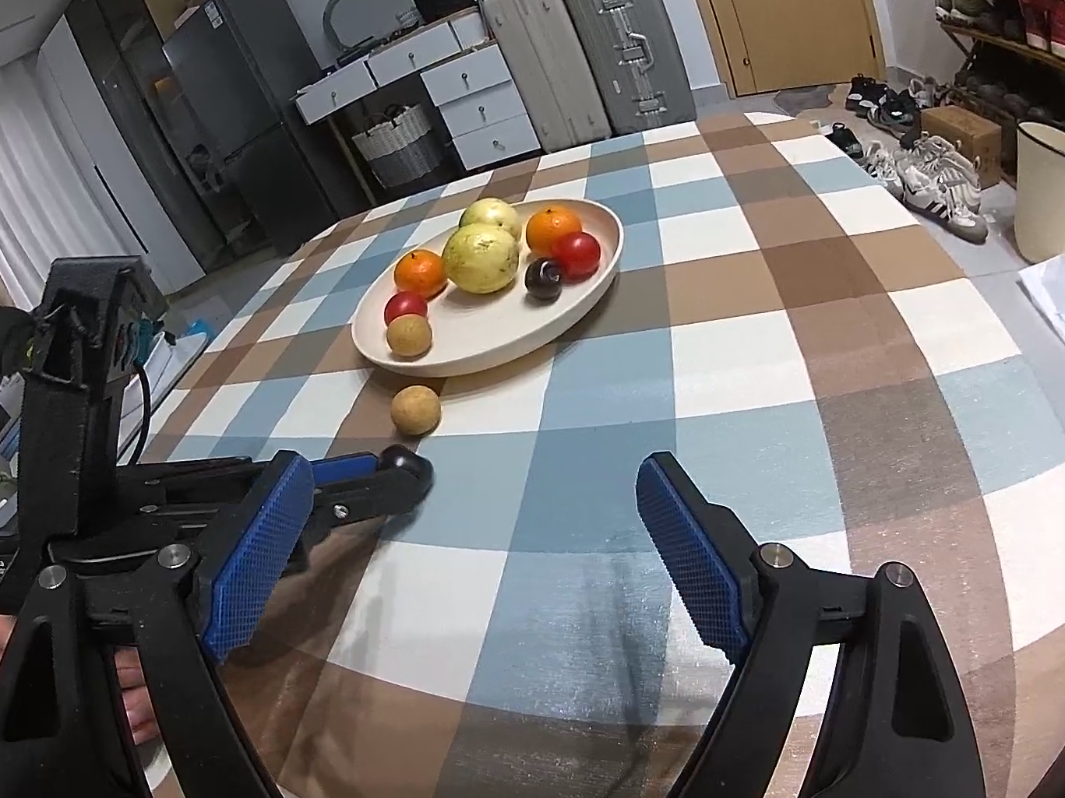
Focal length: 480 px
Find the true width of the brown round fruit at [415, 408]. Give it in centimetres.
Probably around 2.5 cm.
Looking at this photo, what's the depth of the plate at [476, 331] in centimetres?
The plate at [476, 331] sits about 29.1 cm away.
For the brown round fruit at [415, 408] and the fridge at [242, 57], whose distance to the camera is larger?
The fridge, it's more distant.
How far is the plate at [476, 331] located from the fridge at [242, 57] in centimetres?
Just about 234.6 cm.
